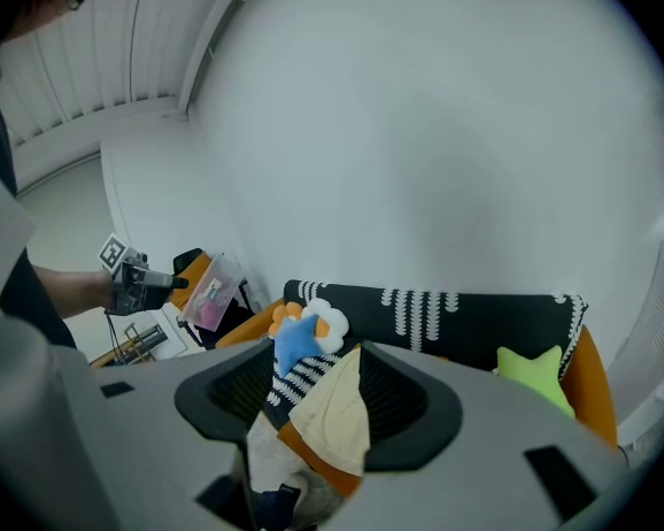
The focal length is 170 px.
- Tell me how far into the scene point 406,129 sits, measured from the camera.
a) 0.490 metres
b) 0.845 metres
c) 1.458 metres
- a
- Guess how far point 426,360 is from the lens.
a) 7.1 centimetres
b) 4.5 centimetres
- a
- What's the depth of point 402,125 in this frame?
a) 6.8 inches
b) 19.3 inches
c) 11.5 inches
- b
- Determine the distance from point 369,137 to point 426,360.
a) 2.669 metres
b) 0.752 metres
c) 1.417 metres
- b
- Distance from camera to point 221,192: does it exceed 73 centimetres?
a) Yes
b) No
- a
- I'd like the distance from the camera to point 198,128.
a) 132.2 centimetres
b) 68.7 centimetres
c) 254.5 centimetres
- a
